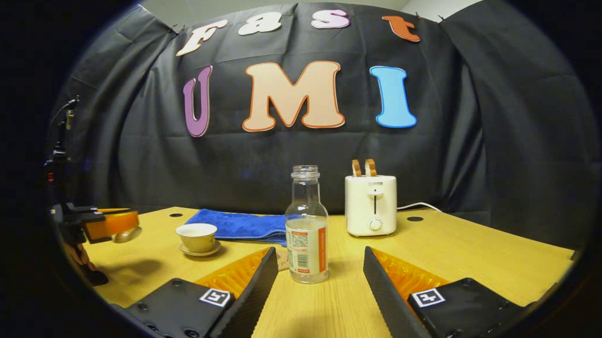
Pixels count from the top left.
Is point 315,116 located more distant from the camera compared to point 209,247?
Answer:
yes
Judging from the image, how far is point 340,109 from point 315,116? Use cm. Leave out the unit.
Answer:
9.9
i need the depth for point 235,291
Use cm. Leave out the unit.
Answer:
8.2
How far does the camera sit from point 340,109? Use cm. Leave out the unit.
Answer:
64.5
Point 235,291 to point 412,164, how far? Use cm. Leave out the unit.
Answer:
71.8
